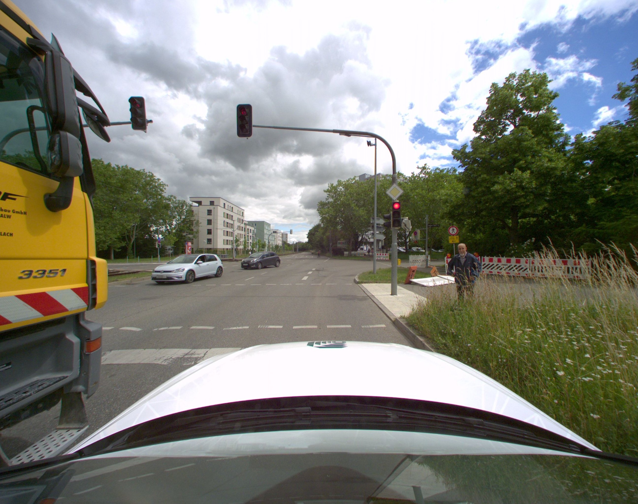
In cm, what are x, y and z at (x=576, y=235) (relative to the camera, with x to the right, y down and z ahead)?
(1249, -76, 1180)

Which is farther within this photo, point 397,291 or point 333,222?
point 333,222

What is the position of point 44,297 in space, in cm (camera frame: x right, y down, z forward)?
(-169, 28, 144)

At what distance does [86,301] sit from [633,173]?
61.2 ft

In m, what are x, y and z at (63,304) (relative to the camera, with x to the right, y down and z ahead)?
(-1.65, 0.34, 1.51)

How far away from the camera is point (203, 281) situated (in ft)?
40.2

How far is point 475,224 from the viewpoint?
63.1 feet

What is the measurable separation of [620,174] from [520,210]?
3804mm

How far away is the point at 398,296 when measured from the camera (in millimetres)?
7557

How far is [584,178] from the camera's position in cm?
1315

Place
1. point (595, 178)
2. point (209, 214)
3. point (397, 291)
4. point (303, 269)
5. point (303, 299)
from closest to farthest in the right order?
point (303, 299), point (397, 291), point (595, 178), point (303, 269), point (209, 214)

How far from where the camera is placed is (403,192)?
763 centimetres

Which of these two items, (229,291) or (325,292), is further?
(229,291)

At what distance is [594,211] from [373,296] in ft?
42.0

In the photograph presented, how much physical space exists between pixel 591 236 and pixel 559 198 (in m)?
3.35

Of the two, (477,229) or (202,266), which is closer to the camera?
(202,266)

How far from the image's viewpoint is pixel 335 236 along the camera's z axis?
59.3 metres

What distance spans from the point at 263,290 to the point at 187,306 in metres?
3.01

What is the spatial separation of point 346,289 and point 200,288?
6170mm

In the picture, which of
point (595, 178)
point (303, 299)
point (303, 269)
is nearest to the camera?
point (303, 299)

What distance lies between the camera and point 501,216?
622 inches

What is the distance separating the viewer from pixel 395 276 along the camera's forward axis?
494 inches

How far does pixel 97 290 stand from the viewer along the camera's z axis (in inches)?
69.6
